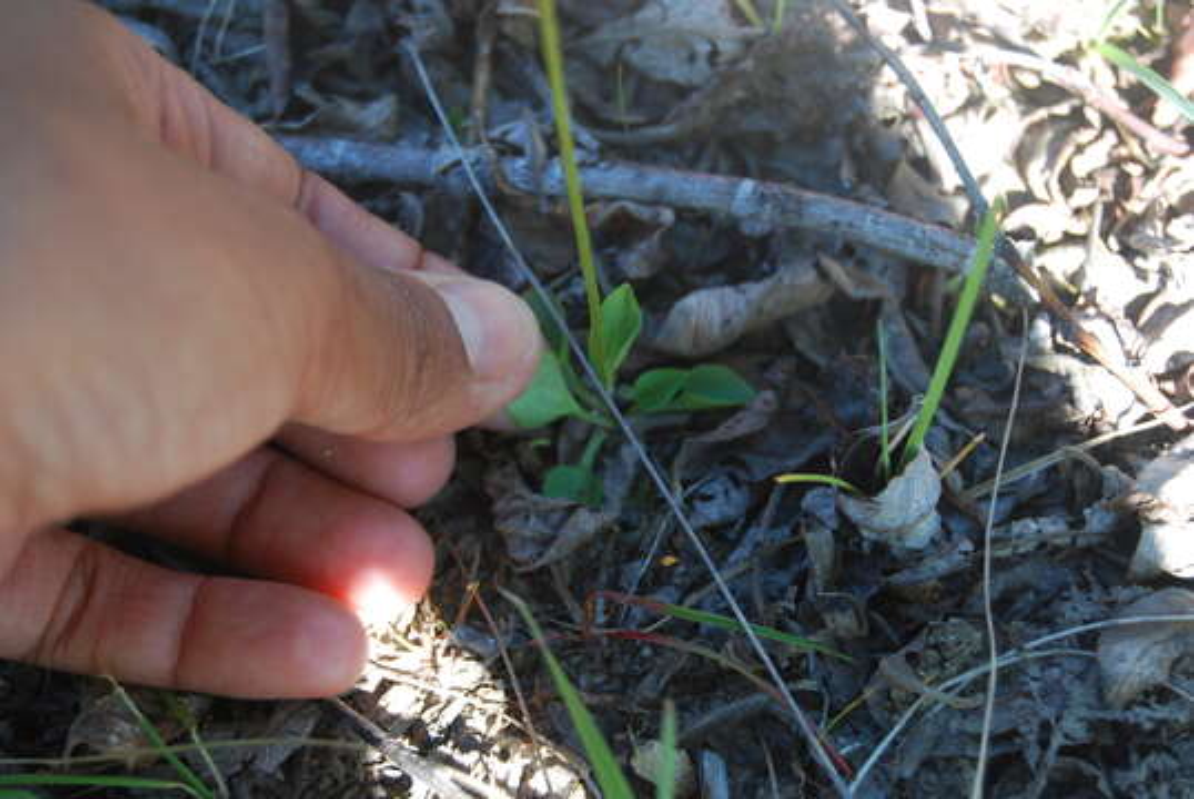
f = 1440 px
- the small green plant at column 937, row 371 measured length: 58 mm
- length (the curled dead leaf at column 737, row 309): 41 mm
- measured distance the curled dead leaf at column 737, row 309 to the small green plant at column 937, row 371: 66 mm
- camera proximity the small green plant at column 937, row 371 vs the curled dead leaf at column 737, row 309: The small green plant
